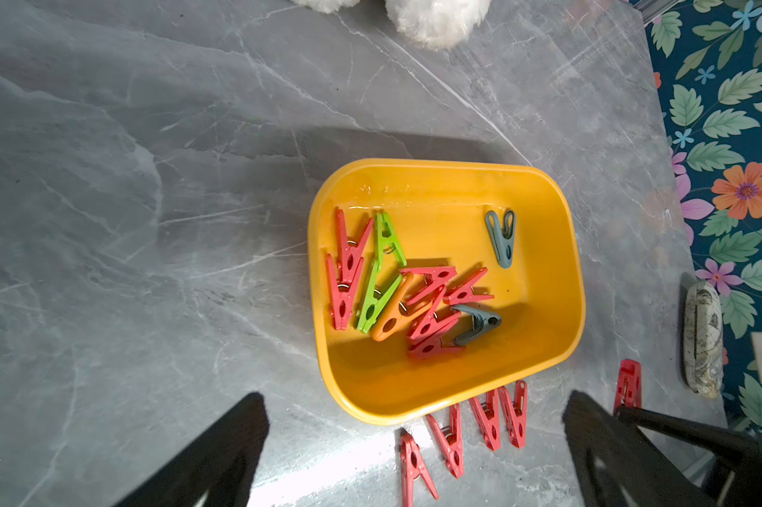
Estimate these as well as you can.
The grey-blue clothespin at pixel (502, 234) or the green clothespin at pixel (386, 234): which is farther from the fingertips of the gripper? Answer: the grey-blue clothespin
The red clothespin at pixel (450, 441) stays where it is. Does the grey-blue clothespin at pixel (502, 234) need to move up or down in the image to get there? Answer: down
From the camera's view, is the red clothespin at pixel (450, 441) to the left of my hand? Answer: nope
